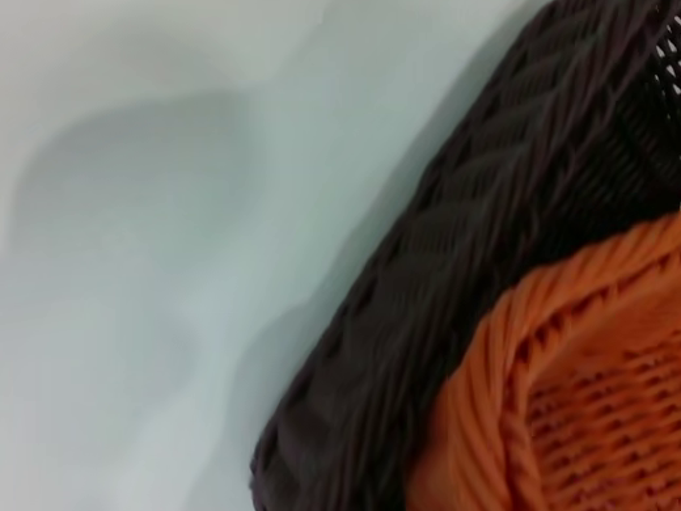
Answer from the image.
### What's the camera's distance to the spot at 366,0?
0.287 metres

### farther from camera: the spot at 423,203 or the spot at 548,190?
the spot at 423,203

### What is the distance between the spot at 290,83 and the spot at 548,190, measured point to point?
0.101 metres

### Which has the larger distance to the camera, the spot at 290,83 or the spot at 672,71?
the spot at 672,71

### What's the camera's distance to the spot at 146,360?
0.261 metres

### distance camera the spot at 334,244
0.295 metres

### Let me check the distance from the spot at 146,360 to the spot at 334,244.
0.081 metres

